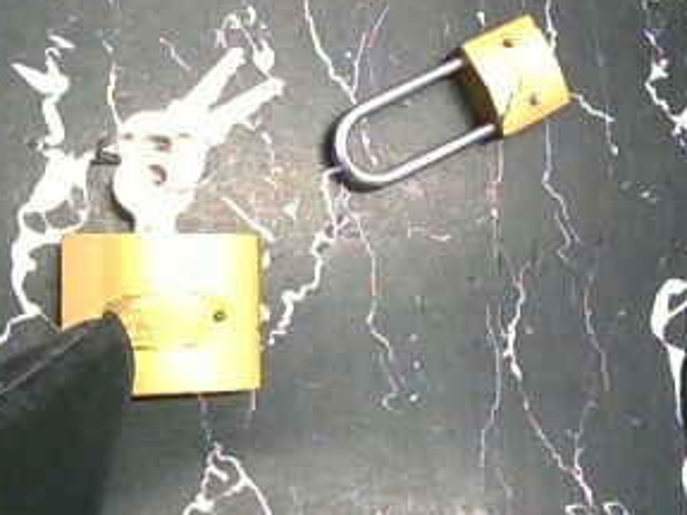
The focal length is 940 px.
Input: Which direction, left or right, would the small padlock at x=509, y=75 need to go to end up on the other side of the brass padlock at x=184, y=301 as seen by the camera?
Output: left
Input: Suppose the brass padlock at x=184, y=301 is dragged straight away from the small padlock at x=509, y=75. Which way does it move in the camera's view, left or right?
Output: left
